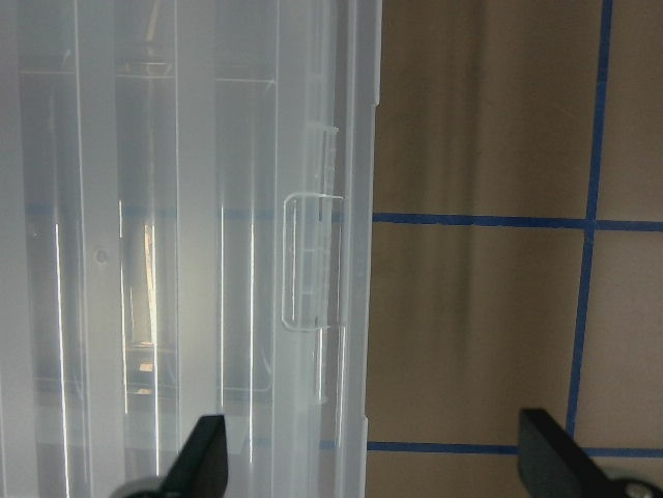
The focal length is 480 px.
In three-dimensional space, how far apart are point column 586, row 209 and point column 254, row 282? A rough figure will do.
~33 cm
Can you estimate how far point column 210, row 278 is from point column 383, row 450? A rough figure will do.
roughly 25 cm
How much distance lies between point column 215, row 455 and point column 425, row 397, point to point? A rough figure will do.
Approximately 40 cm.
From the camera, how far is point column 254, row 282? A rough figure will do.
Roughly 46 cm.
